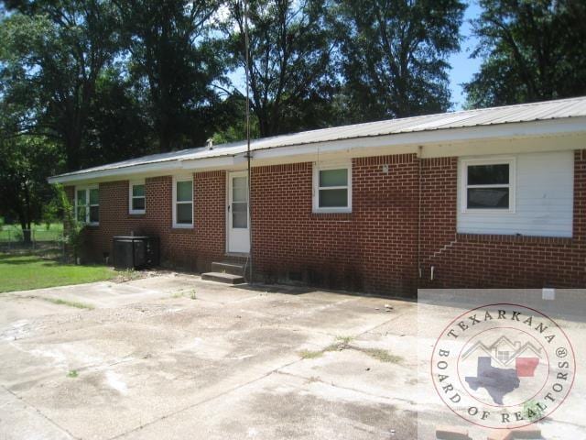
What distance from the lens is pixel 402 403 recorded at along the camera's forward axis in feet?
13.4

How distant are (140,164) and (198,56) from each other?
16893 mm

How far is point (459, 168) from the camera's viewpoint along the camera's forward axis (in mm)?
8344

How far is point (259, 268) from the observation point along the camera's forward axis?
11.3 meters

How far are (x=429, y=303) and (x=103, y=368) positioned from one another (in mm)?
5176

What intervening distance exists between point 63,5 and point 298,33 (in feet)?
44.5

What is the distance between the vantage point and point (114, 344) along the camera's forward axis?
20.0ft

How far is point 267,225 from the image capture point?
11.2 m

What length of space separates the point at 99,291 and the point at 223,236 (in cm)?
339

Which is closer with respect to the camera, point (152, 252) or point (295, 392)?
point (295, 392)

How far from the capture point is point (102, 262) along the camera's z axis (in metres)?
16.5

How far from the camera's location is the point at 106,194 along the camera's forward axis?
649 inches

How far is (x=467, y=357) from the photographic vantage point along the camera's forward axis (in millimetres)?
5219

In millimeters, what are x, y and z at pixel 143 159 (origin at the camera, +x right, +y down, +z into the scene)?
(-5584, -2237, 18062)

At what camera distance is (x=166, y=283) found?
36.1 ft

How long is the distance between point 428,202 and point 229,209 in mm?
5377

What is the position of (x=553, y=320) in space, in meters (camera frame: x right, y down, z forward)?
(3.58, 1.38, 6.66)

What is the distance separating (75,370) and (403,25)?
27.1m

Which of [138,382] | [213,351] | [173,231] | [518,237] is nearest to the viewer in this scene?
[138,382]

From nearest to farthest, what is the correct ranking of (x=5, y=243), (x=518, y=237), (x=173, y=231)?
(x=518, y=237) < (x=173, y=231) < (x=5, y=243)

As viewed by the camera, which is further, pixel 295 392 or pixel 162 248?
pixel 162 248

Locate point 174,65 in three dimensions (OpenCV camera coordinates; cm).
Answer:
(-684, -891, 2795)

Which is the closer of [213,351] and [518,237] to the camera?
[213,351]
